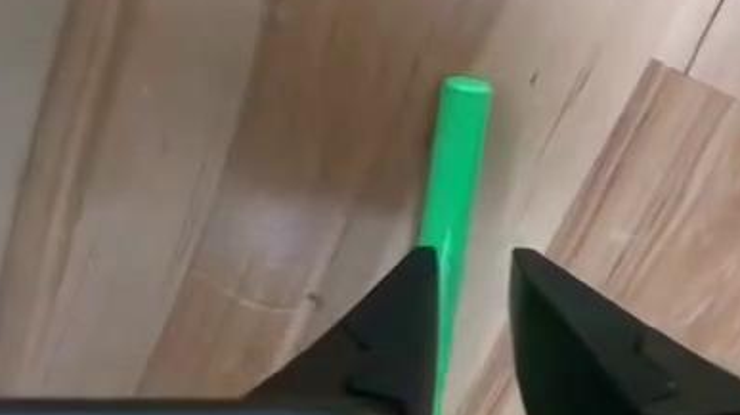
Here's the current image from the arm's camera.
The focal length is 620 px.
> how far away is the point at column 159, row 127 from the camera in this shot
11.4 cm
> Looking at this photo, what's the depth of the point at column 207, row 345?
13.3 cm
> what depth is the point at column 626, row 203 at
12.7 cm
> Let me know the depth of the point at column 239, row 381.
13.8 cm
> Tell me how far into the scene the point at column 400, row 39 sits, measured from the camera.
11.0 cm
> The point at column 159, row 127 and the point at column 400, row 39: distance?
4.6 cm
> Compute the norm of the vector from the point at column 626, row 203 to the point at column 603, row 23.
3.9 cm
> How far off is the point at column 603, row 23 from whoever took this picture?
11.1 cm
